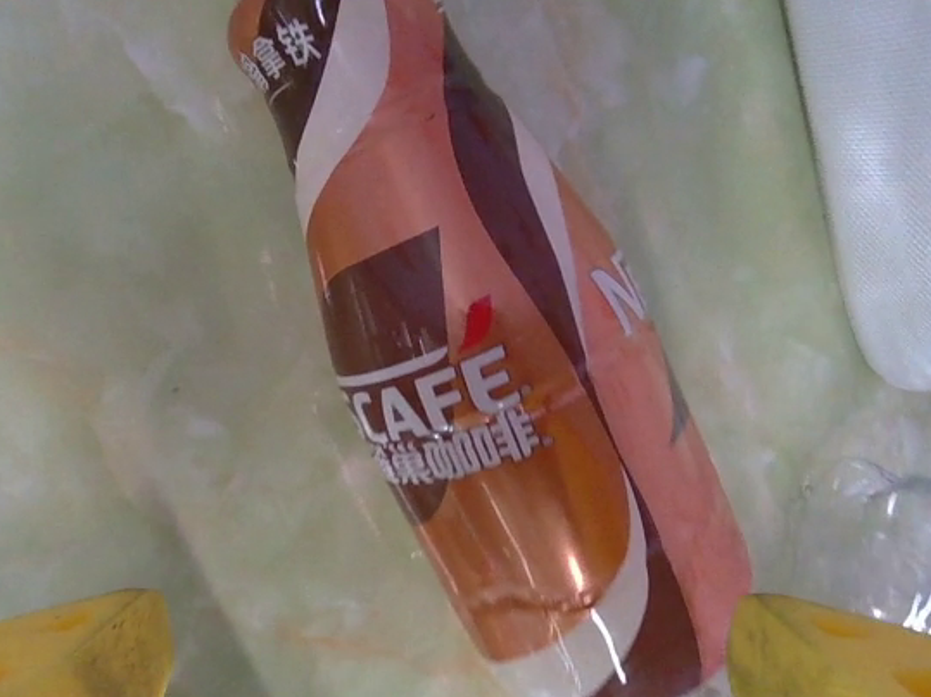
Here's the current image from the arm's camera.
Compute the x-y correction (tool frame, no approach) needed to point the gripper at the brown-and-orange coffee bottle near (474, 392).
Move the gripper 0.004 meters right and 0.019 meters up.

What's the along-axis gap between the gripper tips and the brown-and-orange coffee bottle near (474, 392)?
About 0.021 meters along the axis.

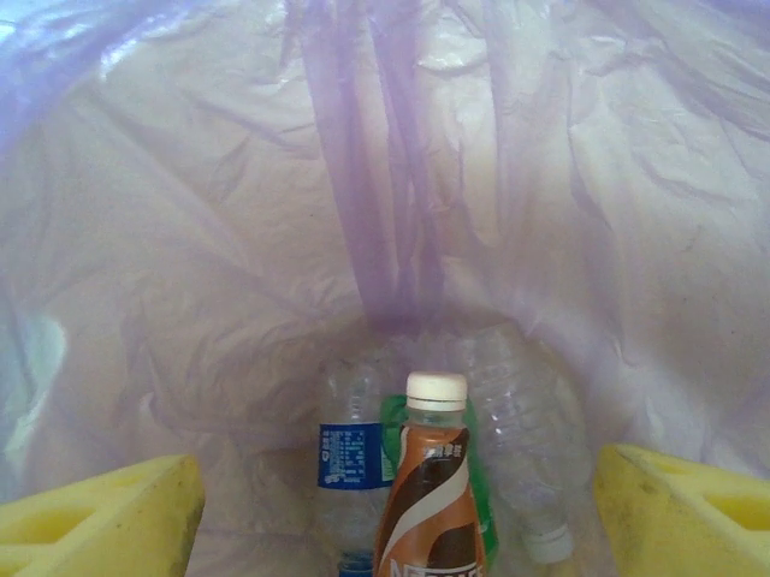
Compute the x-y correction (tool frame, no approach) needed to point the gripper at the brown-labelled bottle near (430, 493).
Move the gripper 0.019 meters right and 0.117 meters down.

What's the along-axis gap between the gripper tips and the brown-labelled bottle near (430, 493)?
About 0.098 meters along the axis.

